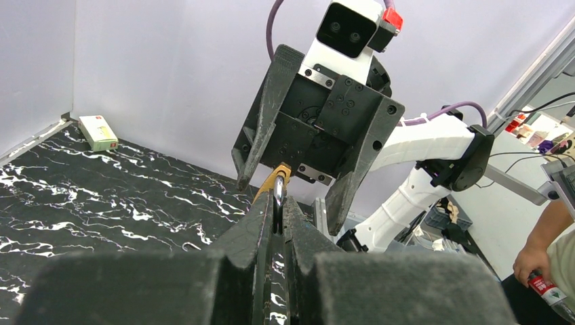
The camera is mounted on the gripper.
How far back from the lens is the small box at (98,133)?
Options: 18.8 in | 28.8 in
28.8 in
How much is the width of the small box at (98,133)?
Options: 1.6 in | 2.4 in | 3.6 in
2.4 in
